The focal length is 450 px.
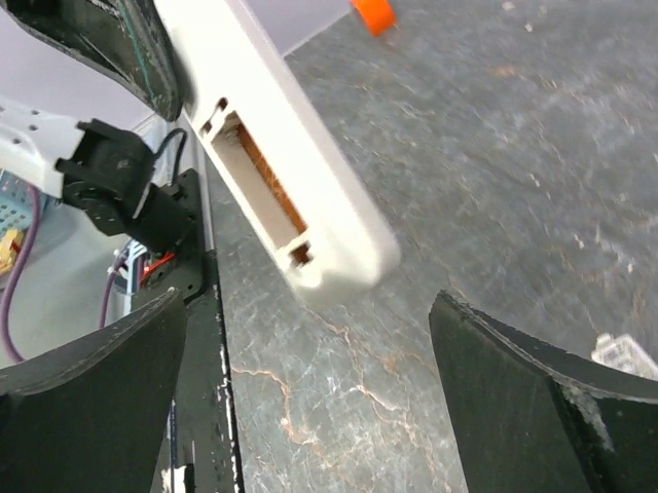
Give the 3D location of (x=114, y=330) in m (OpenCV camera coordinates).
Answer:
(-0.051, 0.020, 0.103)

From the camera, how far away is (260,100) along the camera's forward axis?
0.426 feet

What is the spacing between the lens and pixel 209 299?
43.9 cm

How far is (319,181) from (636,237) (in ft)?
0.831

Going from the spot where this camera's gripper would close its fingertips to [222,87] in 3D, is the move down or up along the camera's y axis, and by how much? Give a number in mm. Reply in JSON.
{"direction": "up", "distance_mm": 66}

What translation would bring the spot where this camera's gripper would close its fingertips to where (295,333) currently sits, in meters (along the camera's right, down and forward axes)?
(-0.021, 0.055, 0.222)

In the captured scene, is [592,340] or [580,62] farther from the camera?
[580,62]

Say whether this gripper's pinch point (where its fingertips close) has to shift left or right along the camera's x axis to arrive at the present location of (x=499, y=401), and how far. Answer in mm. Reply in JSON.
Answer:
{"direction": "right", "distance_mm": 44}

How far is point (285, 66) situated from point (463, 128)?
0.986 feet

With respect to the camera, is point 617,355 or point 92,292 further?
point 92,292

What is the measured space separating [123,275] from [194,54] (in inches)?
17.60

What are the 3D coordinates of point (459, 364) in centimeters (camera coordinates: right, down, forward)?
(3.5, 3.2, 12.2)

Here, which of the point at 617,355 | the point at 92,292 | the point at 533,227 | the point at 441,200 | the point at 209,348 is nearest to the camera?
the point at 617,355

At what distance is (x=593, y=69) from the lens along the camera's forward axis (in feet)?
1.205

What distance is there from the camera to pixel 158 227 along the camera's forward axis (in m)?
0.464

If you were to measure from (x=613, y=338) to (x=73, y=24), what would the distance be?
31.2cm

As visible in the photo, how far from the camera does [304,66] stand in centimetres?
57.9

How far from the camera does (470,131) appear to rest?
395 millimetres

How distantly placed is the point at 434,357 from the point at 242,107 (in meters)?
0.232

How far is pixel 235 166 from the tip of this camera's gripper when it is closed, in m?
0.052

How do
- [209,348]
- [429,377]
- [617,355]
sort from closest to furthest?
1. [617,355]
2. [429,377]
3. [209,348]

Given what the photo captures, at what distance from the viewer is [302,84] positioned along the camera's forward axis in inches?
22.13

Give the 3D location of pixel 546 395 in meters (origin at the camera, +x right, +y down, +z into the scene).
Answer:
(0.037, 0.026, 0.077)

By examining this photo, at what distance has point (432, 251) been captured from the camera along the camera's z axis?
35.1 cm

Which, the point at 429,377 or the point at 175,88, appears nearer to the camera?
the point at 175,88

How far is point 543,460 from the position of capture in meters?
0.078

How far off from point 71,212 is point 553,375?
2.466 feet
